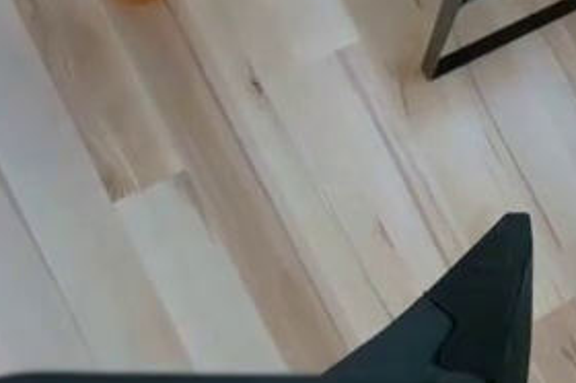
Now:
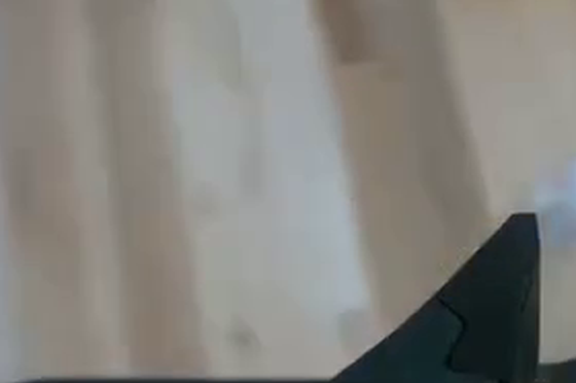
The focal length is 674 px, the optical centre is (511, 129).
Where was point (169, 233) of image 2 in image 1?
[168, 14]
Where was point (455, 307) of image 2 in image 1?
on the gripper
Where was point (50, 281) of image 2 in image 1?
[83, 70]
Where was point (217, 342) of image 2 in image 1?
[235, 92]
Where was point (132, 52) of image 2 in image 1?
out of view
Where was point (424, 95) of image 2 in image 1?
out of view
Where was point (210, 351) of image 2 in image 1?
[232, 99]
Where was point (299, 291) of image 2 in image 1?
[292, 39]
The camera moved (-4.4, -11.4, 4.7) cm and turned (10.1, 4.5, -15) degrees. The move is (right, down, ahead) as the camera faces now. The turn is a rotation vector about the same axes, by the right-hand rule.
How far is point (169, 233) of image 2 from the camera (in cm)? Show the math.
Same point in image 1: (168, 14)
Lens distortion: small
Corrected for the turn = (168, 14) rotated by (-10.1, -4.5, 15) degrees = (137, 38)
Disparity in y = 38 - 233 = -195 px
Pixels from centre = 38 - 129 = -91 px
Depth = (focal length * move down - pixels from centre * move ahead) / disparity = (674 * (-11.4) - (-91) * 4.7) / (-195) = (-7683.6 - (-427.7)) / (-195) = -7255.9 / (-195) = 37.2 cm
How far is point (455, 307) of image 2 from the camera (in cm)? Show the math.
Same point in image 1: it moves with the camera, so can't triangulate
Depth ≈ 7.2 cm
